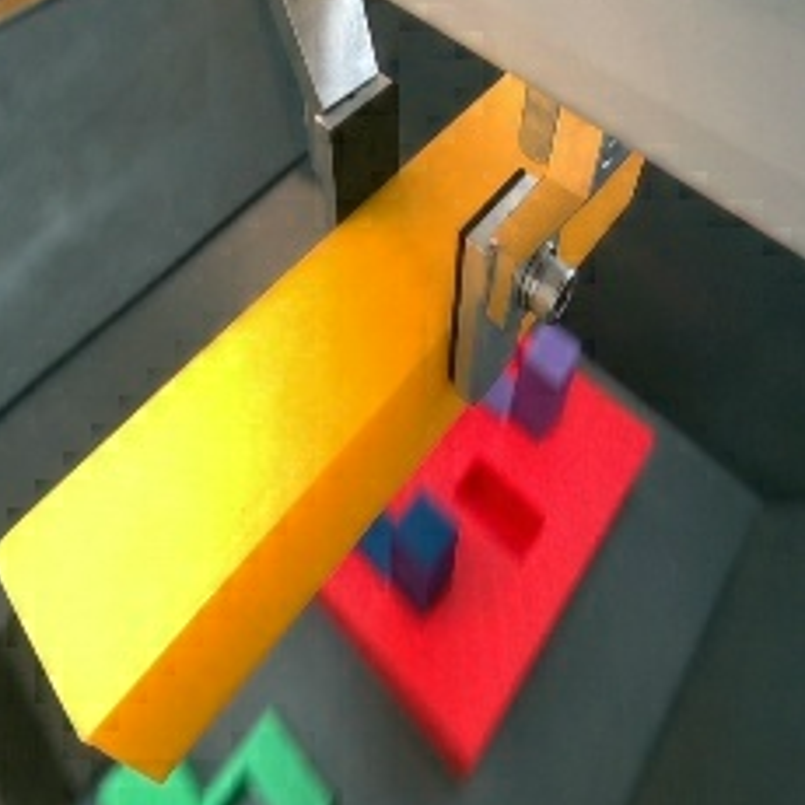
Which direction must the red board at (533, 519) be moved, horizontally, to be centred in the photograph? -> Left.
In the robot's view, is the blue block at (425, 540) wider than 0.059 m? (yes/no) -> No.
